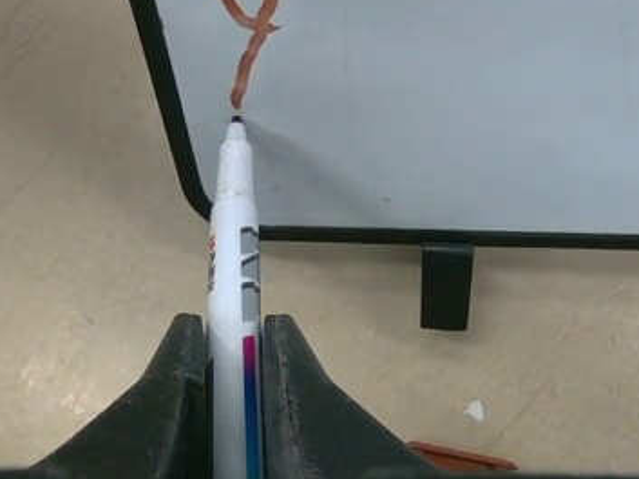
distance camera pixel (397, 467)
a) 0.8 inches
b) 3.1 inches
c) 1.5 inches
b) 3.1 inches
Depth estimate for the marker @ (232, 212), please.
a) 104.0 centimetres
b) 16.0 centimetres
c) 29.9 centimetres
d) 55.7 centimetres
b) 16.0 centimetres
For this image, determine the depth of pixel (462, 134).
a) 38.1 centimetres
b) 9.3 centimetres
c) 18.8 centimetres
c) 18.8 centimetres
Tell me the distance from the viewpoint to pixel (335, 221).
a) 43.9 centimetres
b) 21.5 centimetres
b) 21.5 centimetres
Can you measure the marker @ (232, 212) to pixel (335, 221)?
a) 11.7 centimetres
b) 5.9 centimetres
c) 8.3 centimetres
b) 5.9 centimetres
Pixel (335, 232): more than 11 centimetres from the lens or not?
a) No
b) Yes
b) Yes
